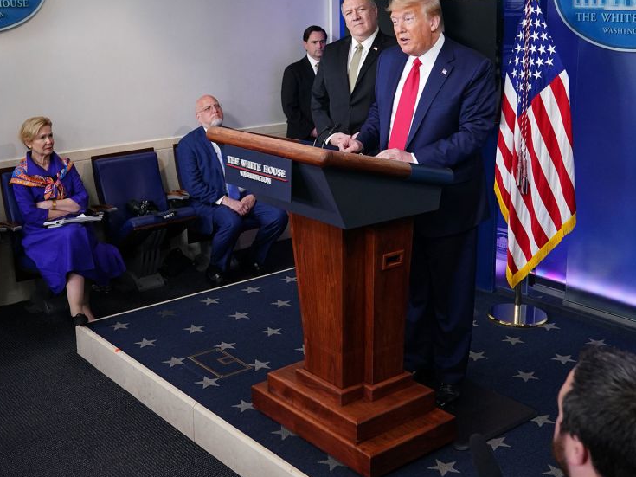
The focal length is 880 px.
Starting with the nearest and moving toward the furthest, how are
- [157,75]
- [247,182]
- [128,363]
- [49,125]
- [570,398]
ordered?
[570,398] → [247,182] → [128,363] → [49,125] → [157,75]

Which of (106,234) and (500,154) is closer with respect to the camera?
(500,154)

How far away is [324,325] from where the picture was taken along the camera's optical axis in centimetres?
371

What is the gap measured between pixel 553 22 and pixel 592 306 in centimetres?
184

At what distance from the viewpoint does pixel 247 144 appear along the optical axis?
3.46 meters

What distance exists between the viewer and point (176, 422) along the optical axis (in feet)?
14.3

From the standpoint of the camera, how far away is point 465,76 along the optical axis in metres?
3.86

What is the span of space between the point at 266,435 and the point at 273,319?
1574mm

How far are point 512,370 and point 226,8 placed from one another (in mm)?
4002

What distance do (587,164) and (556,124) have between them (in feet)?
1.93

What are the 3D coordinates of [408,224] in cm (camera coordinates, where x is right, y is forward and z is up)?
(38, 368, 6)

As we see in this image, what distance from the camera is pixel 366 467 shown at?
3.62 m

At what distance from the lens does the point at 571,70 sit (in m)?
5.61

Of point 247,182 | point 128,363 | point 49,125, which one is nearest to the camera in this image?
point 247,182

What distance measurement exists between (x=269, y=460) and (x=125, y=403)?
48.9 inches

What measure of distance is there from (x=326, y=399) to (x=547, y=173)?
225 centimetres

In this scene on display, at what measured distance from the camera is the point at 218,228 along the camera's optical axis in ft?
21.5

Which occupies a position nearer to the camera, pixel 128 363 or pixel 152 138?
pixel 128 363

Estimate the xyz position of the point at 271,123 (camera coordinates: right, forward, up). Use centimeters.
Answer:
(-41, 774, 102)

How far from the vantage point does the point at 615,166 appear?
549 centimetres

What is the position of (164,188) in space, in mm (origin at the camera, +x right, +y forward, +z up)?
(-1232, 7012, 404)

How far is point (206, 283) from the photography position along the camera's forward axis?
6.57 m
